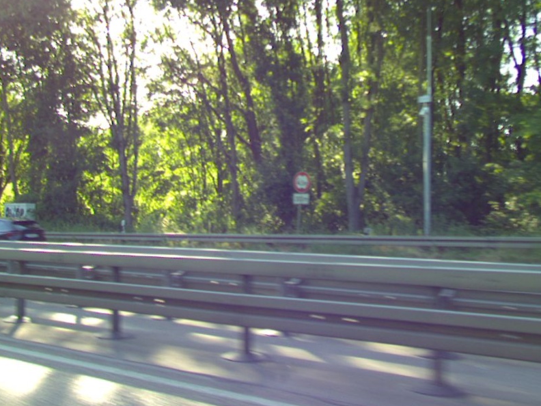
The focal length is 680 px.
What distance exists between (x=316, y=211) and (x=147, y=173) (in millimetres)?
12799

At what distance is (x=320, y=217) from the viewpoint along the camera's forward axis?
30490 mm

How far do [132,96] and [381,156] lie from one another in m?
19.7

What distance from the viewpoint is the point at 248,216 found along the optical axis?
35202 mm

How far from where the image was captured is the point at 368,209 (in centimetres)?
3039

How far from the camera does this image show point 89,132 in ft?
143

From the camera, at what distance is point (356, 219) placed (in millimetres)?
28344

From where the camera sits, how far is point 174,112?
125 feet

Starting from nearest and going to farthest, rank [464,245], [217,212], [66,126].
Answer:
[464,245] < [217,212] < [66,126]

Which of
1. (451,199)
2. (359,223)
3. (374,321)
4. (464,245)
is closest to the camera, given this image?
(374,321)

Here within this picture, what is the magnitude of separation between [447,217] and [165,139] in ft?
67.1

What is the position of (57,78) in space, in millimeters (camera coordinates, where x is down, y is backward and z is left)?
(-7865, -42982, 13901)

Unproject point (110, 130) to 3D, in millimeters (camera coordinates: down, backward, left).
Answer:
(-4519, -42962, 10340)

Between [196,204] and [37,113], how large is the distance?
10.8 m

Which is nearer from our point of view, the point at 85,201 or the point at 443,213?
the point at 443,213

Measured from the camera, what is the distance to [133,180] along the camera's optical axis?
3642 cm

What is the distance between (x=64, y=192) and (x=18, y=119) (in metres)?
8.27

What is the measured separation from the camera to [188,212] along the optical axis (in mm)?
39155

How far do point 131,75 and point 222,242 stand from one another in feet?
57.6

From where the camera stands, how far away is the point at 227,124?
38.3 metres

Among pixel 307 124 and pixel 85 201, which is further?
pixel 85 201

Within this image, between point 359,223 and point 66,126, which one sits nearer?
point 359,223

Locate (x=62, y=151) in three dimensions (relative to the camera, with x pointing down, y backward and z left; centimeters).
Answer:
(-303, -3975, 1249)
